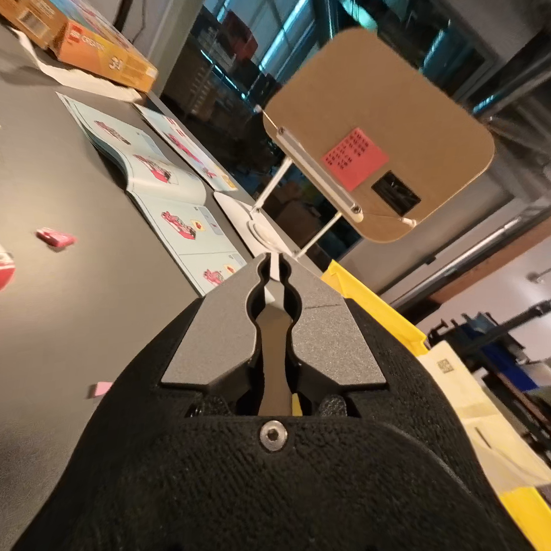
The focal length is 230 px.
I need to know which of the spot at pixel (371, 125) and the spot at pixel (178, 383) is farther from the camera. The spot at pixel (371, 125)
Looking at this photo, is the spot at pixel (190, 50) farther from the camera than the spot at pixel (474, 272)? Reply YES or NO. YES
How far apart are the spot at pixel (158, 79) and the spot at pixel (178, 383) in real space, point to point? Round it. 409 centimeters
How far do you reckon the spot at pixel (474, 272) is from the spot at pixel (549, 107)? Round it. 177 centimeters
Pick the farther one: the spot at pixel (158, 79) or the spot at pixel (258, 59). The spot at pixel (258, 59)
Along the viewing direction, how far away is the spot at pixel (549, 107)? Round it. 229 centimeters
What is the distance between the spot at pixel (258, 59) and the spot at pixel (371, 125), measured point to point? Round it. 560 centimeters
